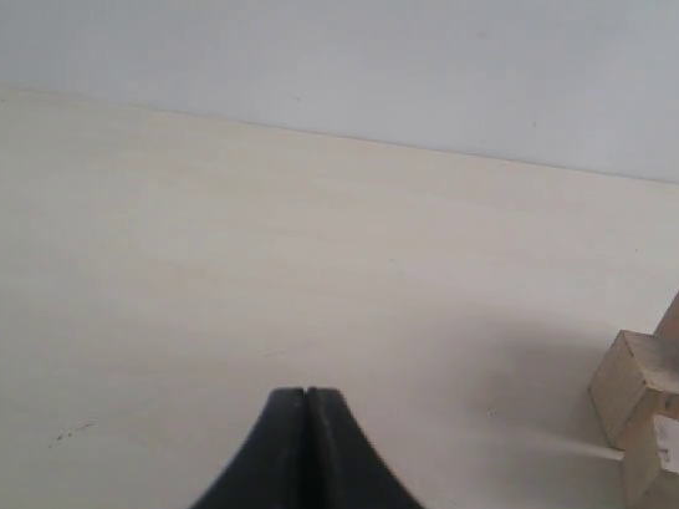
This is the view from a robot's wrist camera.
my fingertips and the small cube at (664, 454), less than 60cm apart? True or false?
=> true
